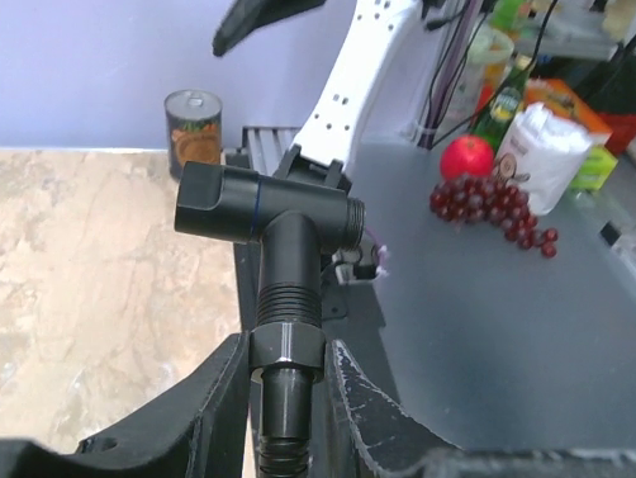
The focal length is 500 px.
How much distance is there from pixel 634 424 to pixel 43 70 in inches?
33.68

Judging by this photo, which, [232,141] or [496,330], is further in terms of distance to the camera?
[232,141]

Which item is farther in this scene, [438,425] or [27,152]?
[27,152]

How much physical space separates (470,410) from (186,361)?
0.967 feet

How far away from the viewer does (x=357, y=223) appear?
0.573 feet

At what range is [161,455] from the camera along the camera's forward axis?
62 mm

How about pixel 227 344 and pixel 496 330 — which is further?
pixel 496 330

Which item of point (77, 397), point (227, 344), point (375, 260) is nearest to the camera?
point (227, 344)

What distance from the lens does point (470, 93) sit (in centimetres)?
84.6

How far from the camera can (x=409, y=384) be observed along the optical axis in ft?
1.666

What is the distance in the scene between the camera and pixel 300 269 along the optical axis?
15.3cm

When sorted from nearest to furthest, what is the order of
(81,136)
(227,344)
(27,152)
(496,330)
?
(227,344) < (496,330) < (27,152) < (81,136)

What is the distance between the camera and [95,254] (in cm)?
58.4

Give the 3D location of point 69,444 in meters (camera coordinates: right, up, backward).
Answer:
(-0.219, -0.181, -0.420)

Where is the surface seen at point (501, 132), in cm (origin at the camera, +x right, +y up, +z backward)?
(27.7, 16.0, -75.7)

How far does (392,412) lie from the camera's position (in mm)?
88

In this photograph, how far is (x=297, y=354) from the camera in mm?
133

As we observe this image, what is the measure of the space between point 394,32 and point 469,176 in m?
0.271

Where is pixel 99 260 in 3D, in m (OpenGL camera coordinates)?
(-0.258, -0.026, -0.578)

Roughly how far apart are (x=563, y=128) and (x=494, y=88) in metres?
0.187

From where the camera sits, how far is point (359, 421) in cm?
8.3

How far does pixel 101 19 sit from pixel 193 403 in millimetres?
703

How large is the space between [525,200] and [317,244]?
58.6cm
